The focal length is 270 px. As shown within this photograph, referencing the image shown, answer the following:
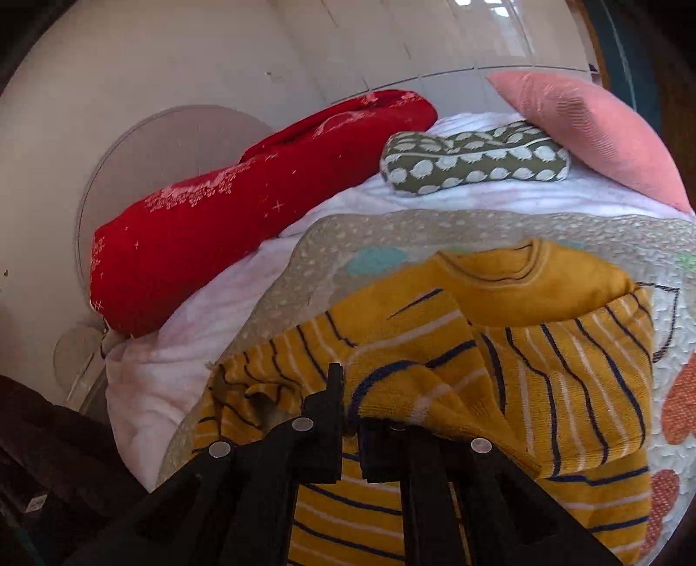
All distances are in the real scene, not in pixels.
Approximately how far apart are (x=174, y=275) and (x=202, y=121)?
1.183m

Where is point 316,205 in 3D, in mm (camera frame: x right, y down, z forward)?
(-63, -231, 620)

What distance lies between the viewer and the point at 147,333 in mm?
565

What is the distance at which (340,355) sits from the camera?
27.2 centimetres

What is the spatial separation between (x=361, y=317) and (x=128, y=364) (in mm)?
526

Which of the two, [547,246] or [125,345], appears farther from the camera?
[125,345]

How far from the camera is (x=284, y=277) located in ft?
1.521

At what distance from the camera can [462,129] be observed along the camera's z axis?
740 mm

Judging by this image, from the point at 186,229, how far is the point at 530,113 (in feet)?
2.522

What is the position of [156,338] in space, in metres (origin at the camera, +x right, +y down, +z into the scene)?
(-0.460, 0.095, 0.541)

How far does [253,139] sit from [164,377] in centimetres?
156.7

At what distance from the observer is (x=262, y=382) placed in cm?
28.5

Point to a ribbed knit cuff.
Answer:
(418, 392)

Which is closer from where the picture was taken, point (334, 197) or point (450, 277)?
point (450, 277)

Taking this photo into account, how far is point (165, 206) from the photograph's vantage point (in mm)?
520

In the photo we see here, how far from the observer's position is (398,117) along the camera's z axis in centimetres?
73.8

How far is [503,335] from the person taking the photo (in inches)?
8.21

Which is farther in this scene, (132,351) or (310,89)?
(310,89)
